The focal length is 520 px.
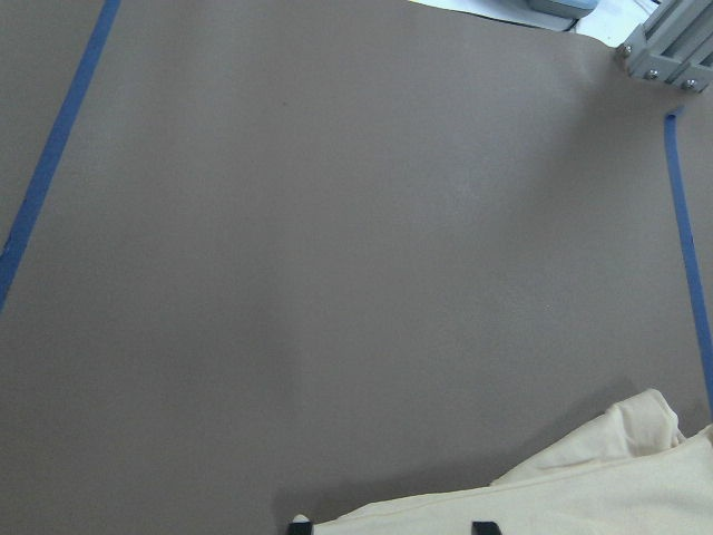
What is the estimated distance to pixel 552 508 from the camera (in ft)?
0.850

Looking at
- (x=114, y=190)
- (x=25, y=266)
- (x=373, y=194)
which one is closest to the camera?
(x=25, y=266)

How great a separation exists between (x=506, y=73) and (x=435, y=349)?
0.218m

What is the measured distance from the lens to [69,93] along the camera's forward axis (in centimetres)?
30.3

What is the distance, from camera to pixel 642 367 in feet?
0.994

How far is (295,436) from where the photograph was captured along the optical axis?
253 millimetres

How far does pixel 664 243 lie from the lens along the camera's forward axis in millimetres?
343

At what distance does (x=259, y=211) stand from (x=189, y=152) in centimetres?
5.5

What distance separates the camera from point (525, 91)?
0.372 metres

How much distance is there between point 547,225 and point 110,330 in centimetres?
26.1

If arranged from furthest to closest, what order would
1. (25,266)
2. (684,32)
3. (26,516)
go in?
(684,32) → (25,266) → (26,516)

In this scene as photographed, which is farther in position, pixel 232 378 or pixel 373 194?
pixel 373 194

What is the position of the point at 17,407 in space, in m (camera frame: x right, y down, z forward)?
(-0.155, 0.063, 0.236)

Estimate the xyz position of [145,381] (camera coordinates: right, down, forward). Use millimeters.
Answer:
(-102, 54, 251)

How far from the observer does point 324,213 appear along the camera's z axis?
30.4 centimetres

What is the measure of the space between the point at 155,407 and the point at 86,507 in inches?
1.94

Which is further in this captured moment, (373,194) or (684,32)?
(684,32)

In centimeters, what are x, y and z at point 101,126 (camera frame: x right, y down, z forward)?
(-14.7, -8.3, 29.9)

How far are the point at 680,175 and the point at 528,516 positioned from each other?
10.45 inches

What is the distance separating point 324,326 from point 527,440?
12.3cm

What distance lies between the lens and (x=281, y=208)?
0.300 meters

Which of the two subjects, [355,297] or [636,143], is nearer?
[355,297]

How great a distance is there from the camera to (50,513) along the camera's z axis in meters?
0.223
